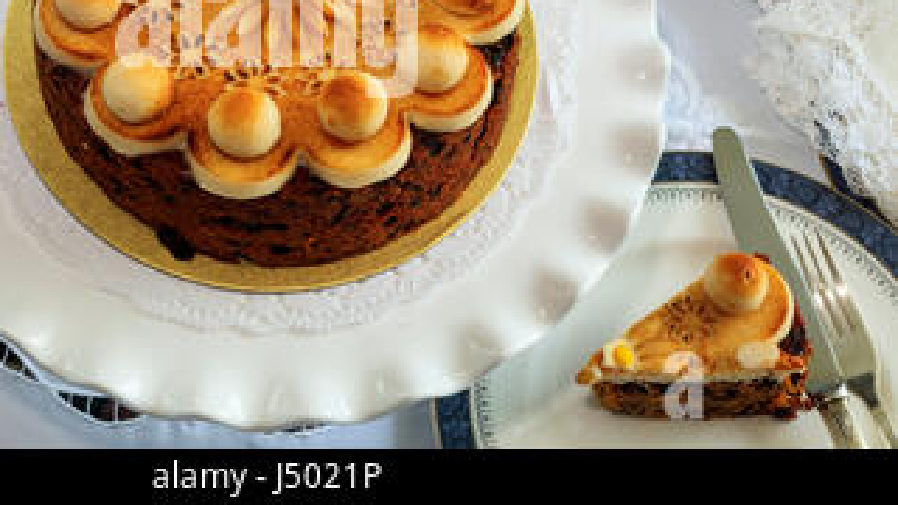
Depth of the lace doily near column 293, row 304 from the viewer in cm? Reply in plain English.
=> The depth of the lace doily near column 293, row 304 is 79.2 cm.
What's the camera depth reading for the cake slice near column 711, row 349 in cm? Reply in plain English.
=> From the look of it, the cake slice near column 711, row 349 is 80.5 cm from the camera.
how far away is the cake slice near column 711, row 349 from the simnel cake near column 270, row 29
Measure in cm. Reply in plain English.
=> The direct distance between the simnel cake near column 270, row 29 and the cake slice near column 711, row 349 works out to 22.6 cm.
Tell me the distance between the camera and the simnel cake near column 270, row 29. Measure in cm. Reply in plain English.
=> The distance between the camera and the simnel cake near column 270, row 29 comes out to 78.4 cm.
